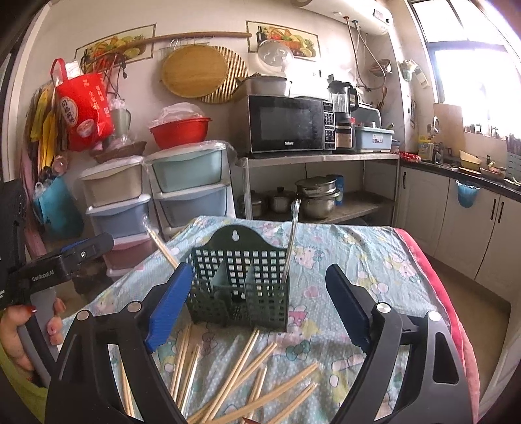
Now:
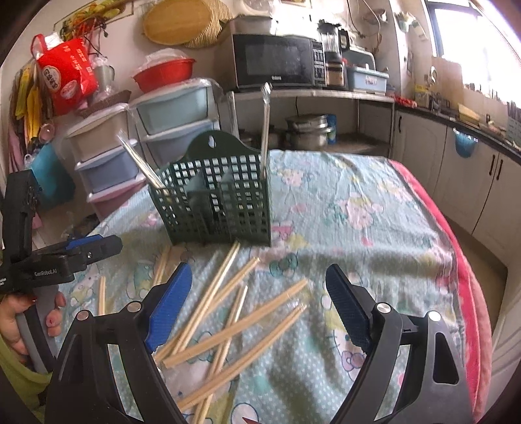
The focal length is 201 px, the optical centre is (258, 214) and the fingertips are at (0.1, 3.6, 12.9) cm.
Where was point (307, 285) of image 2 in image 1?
[318, 367]
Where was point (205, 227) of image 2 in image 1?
[227, 313]
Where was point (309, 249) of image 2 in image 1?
[321, 336]
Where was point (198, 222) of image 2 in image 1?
[220, 309]
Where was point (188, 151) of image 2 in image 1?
[211, 240]
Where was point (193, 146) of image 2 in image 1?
[217, 236]
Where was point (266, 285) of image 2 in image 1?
[283, 367]
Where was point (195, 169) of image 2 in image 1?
[218, 258]
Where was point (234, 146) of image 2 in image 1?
[256, 241]
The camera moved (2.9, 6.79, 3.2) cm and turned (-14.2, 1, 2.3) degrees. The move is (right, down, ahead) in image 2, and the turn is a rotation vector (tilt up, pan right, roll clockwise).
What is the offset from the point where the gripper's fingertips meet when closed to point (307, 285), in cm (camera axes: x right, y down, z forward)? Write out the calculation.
Same point in image 1: (318, 367)
Lens distortion: too large to triangulate
Estimated depth ≈ 23.1 cm
Right of the camera ≈ 6.1 cm
Down from the camera ≈ 8.7 cm
Offset = (right, down, depth) − fingertips = (6.1, 8.7, 23.1) − (0.1, 3.6, 12.9) = (6.0, 5.1, 10.2) cm
Between the fingers? no
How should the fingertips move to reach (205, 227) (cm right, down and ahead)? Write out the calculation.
Same point in image 1: (227, 313)
Lens distortion: too large to triangulate
Estimated depth ≈ 29.6 cm
Right of the camera ≈ -8.0 cm
Down from the camera ≈ 2.0 cm
Offset = (right, down, depth) − fingertips = (-8.0, 2.0, 29.6) − (0.1, 3.6, 12.9) = (-8.1, -1.6, 16.7) cm
Between the fingers? no
